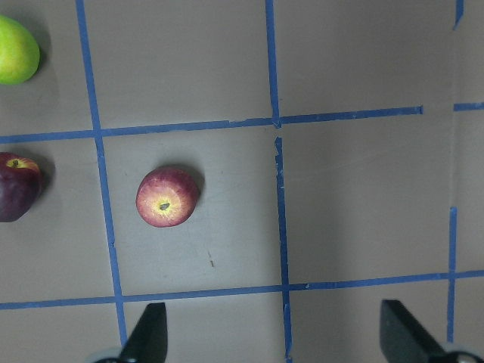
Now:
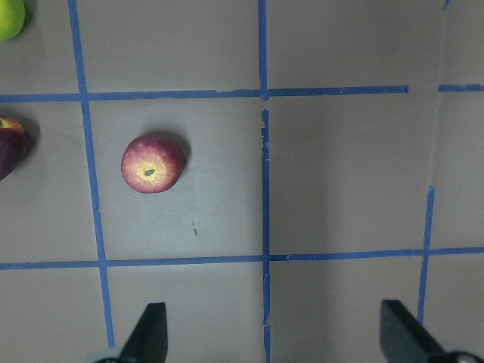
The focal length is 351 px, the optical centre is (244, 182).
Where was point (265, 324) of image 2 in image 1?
[287, 357]
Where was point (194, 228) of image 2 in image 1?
[211, 259]
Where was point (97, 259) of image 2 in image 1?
[113, 294]
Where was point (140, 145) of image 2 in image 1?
[154, 179]
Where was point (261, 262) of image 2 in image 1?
[280, 292]
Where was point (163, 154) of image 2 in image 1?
[178, 187]
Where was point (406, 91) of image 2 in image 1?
[421, 112]
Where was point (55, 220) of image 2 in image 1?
[71, 257]
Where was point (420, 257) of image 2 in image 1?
[446, 281]
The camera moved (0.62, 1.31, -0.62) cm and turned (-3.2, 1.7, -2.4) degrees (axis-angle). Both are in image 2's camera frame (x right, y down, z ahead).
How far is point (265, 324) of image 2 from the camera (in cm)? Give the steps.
Match in image 1: (287, 357)
Lens distortion: small
With the camera's turn undone = (287, 357) rotated by (3.2, -1.7, 2.4) degrees = (269, 334)
Disparity in y = 334 - 324 = 10 px
Pixels from centre = 334 - 182 = 152 px
Depth = (focal length · move down - pixels from centre · move ahead) / disparity = (351 · 1.31 - 152 · (-0.62)) / 10 = (459.81 - (-94.24)) / 10 = 554.05 / 10 = 55.4 cm
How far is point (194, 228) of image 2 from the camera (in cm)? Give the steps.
Match in image 1: (211, 259)
Lens distortion: small
With the camera's turn undone = (211, 259) rotated by (3.2, -1.7, 2.4) degrees = (198, 237)
Disparity in y = 237 - 228 = 9 px, too small to triangulate
Depth ≈ 50.6 cm
